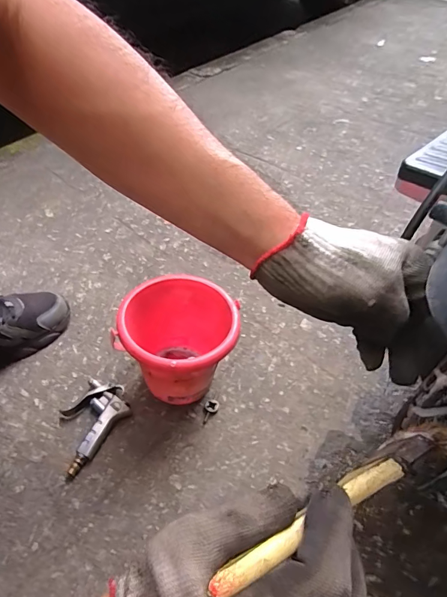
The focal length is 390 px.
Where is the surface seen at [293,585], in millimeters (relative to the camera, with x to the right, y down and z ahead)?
(30, 128, 166)

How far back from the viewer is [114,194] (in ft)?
3.01

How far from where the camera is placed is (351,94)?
1433 mm

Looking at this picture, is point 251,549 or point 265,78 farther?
point 265,78

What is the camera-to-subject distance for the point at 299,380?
1.915 ft

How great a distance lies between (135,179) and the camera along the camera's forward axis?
28.8cm

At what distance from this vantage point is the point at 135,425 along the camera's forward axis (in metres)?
0.51

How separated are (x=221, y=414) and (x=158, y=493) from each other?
0.14m

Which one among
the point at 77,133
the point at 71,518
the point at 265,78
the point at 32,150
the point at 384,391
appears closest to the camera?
the point at 77,133

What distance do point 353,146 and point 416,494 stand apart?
94.7 centimetres

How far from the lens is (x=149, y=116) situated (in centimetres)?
26.3

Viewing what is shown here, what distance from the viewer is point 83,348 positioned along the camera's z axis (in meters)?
0.59

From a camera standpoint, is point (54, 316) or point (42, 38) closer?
point (42, 38)

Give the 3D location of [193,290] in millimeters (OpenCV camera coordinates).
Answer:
(-43, -8, 528)

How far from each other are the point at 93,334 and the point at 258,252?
0.41m

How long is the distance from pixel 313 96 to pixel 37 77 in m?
1.34

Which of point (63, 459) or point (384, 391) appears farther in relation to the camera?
point (384, 391)

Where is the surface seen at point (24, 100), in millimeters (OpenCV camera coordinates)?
(-136, -134, 264)

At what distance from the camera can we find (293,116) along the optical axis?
4.338 ft

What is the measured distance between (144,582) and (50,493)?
30.7cm

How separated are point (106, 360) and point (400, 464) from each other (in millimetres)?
453

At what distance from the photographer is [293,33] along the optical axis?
187.0 centimetres

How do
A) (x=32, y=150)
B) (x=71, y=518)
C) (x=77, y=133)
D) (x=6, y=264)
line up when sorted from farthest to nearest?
(x=32, y=150) > (x=6, y=264) > (x=71, y=518) > (x=77, y=133)
